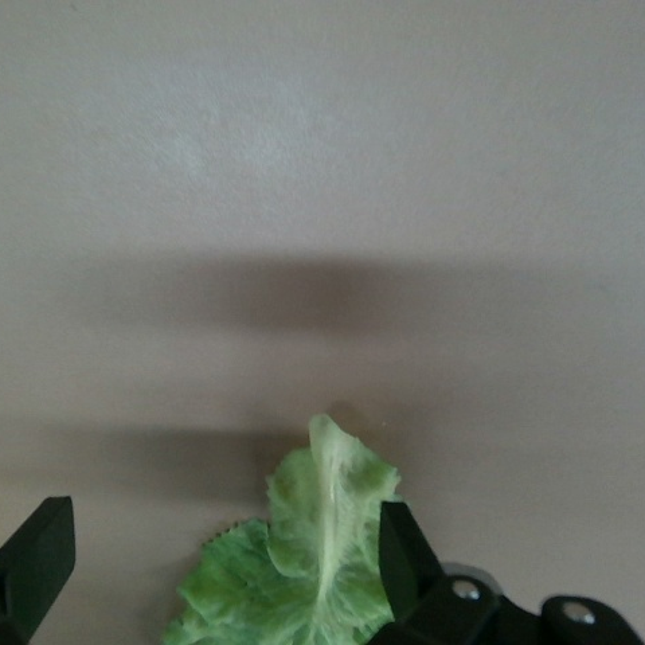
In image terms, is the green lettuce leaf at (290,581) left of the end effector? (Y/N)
N.
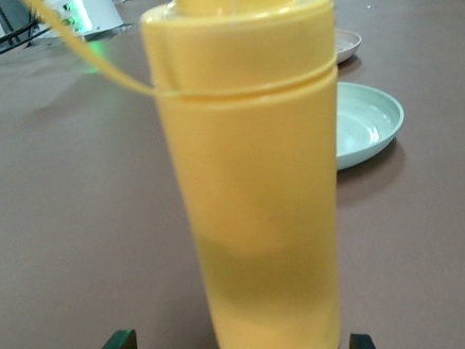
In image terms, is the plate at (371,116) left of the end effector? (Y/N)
N.
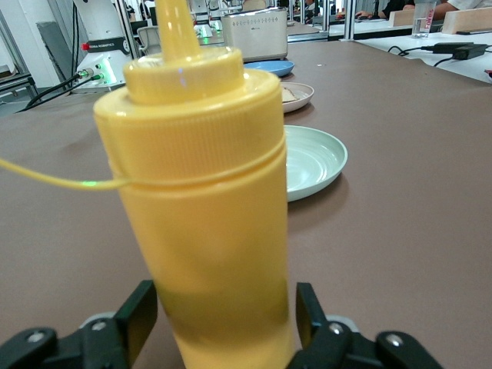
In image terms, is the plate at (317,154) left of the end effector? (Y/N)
N.
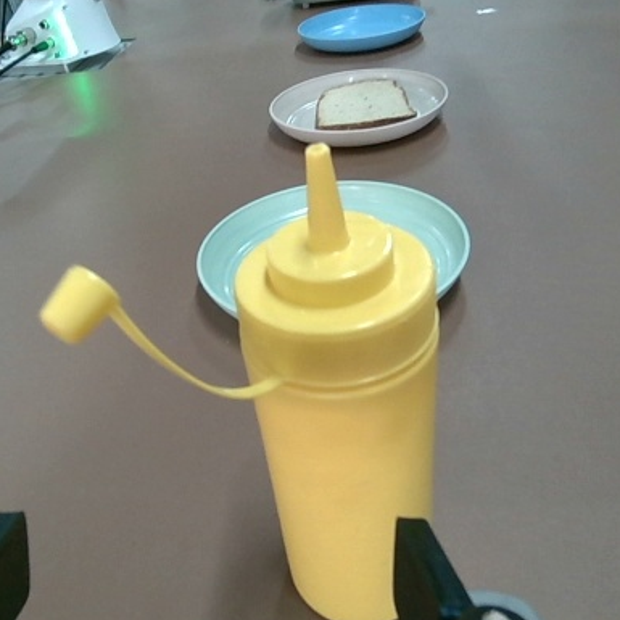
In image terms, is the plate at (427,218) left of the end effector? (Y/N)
N.
